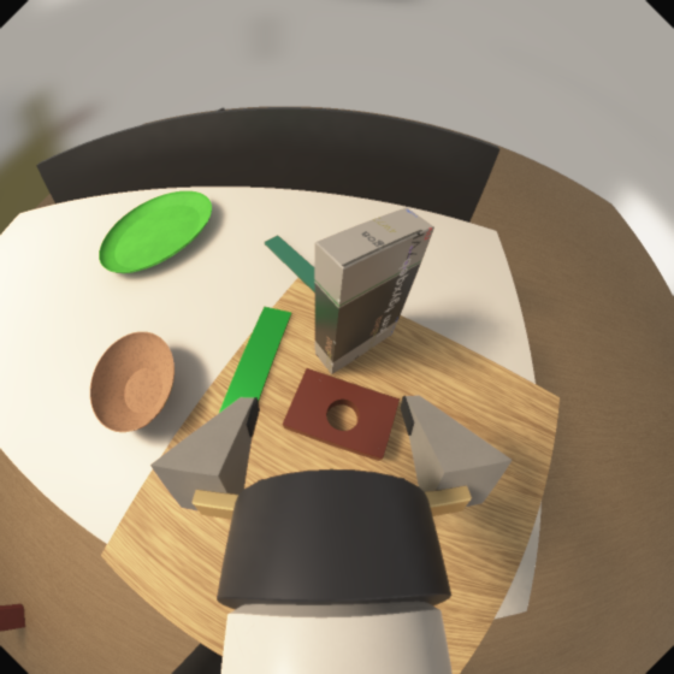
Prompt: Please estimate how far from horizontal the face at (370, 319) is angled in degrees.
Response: 90

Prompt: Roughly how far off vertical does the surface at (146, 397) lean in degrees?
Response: 90

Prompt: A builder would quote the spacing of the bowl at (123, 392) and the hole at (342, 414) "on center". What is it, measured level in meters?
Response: 0.20

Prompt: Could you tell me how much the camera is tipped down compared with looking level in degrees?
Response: 59

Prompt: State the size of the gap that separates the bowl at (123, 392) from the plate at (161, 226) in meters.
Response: 0.11

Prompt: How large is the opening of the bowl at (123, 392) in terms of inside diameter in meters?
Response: 0.10

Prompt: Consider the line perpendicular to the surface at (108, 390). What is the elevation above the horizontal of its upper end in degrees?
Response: 47

